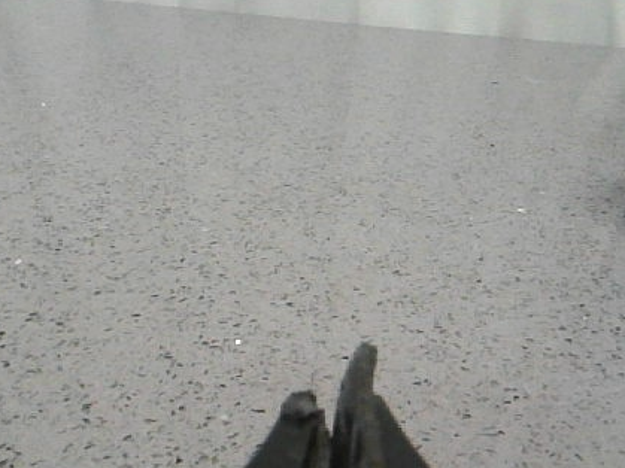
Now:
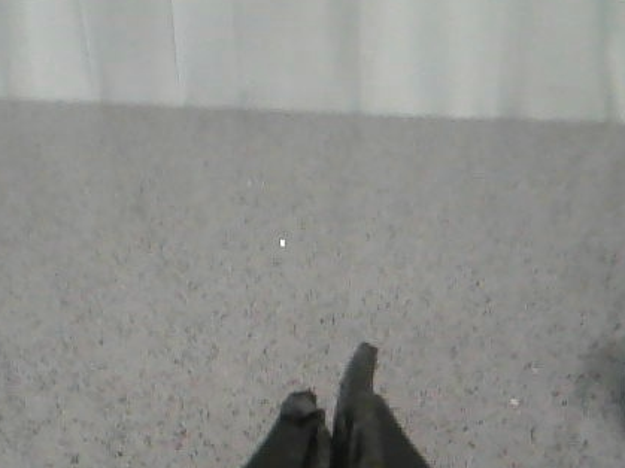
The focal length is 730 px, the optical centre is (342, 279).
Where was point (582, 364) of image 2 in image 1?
[591, 191]
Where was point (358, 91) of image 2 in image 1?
[358, 2]
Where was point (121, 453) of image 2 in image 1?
[93, 219]
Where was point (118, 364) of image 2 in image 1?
[95, 161]
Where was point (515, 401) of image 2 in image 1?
[522, 210]
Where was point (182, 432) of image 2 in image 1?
[162, 209]
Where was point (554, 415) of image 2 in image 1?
[562, 221]
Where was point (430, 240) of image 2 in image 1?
[430, 104]
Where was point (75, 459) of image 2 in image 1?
[42, 220]
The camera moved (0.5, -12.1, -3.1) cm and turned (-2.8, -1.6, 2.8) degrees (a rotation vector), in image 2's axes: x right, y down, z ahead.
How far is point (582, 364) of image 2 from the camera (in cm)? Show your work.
In image 1: (591, 191)
Lens distortion: small
Corrected for the turn = (591, 191) rotated by (2.8, 1.6, -2.8) degrees = (610, 141)
Disparity in y = 141 - 364 = -223 px
Pixels from centre = 141 - 279 = -138 px
Depth = (focal length · move down - pixels from centre · move ahead) / disparity = (730 · (-12.1) - (-138) · (-3.1)) / (-223) = (-8833 - 427.8) / (-223) = -9260.8 / (-223) = 41.5 cm
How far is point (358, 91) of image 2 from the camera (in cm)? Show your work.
In image 1: (358, 2)
Lens distortion: small
Corrected for the turn = (358, 2) rotated by (2.8, 1.6, -2.8) degrees = (364, -41)
Disparity in y = -41 - 91 = -132 px
Pixels from centre = -41 - 279 = -320 px
Depth = (focal length · move down - pixels from centre · move ahead) / disparity = (730 · (-12.1) - (-320) · (-3.1)) / (-132) = (-8833 - 992) / (-132) = -9825 / (-132) = 74.4 cm
